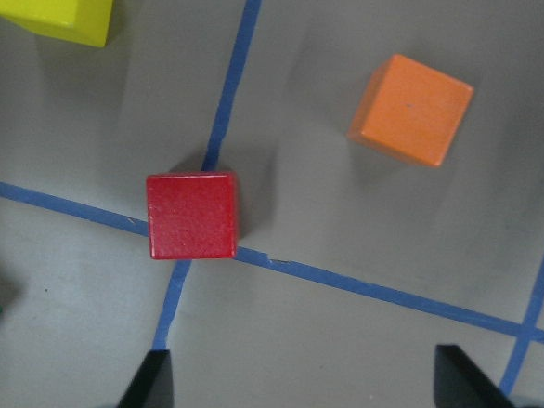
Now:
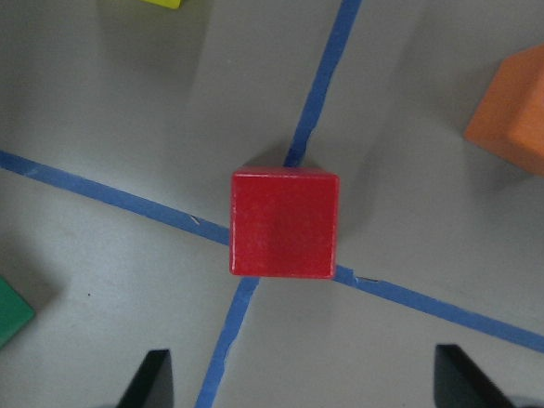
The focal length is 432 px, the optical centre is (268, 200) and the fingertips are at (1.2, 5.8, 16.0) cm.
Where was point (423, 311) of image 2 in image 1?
[328, 285]
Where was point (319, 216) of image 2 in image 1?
[219, 207]
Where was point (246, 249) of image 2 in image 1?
[162, 237]
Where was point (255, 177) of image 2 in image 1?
[165, 179]
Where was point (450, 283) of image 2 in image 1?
[348, 260]
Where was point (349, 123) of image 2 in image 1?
[252, 131]
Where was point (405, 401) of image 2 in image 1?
[322, 363]
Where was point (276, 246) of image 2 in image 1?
[186, 233]
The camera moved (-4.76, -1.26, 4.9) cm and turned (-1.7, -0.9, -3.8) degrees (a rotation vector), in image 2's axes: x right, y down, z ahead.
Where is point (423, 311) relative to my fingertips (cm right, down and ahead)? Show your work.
Same point in image 1: (328, 285)
Lens distortion: small
Without the rotation = (328, 285) rotated by (1.7, 0.9, 3.8) degrees = (329, 276)
Parallax in x = 329 - 423 = -94 px
Pixels from centre = 329 - 268 = 61 px
Depth = (focal length * move right - pixels from centre * move ahead) / parallax = (432 * (-4.76) - 61 * 4.9) / (-94) = (-2056.32 - 298.9) / (-94) = -2355.22 / (-94) = 25.1 cm
Right of the camera = (x - centre x) * depth / focal length = (423 - 268) * 25.1 / 432 = 9.0 cm
Down from the camera = (y - centre y) * depth / focal length = (311 - 200) * 25.1 / 432 = 6.4 cm
From the fingertips = (right, down, depth) - fingertips = (9.0, 6.4, 25.1) - (1.2, 5.8, 16.0) = (7.8, 0.6, 9.1) cm
Between the fingers? no
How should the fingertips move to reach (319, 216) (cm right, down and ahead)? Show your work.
Same point in image 1: (219, 207)
Lens distortion: small
Without the rotation = (219, 207) rotated by (1.7, 0.9, 3.8) degrees = (226, 191)
Parallax in x = 226 - 319 = -93 px
Pixels from centre = 226 - 268 = -42 px
Depth = (focal length * move right - pixels from centre * move ahead) / parallax = (432 * (-4.76) - (-42) * 4.9) / (-93) = (-2056.32 - (-205.8)) / (-93) = -1850.52 / (-93) = 19.9 cm
Right of the camera = (x - centre x) * depth / focal length = (319 - 268) * 19.9 / 432 = 2.3 cm
Down from the camera = (y - centre y) * depth / focal length = (216 - 200) * 19.9 / 432 = 0.7 cm
From the fingertips = (right, down, depth) - fingertips = (2.3, 0.7, 19.9) - (1.2, 5.8, 16.0) = (1.1, -5.1, 3.9) cm
Between the fingers? no
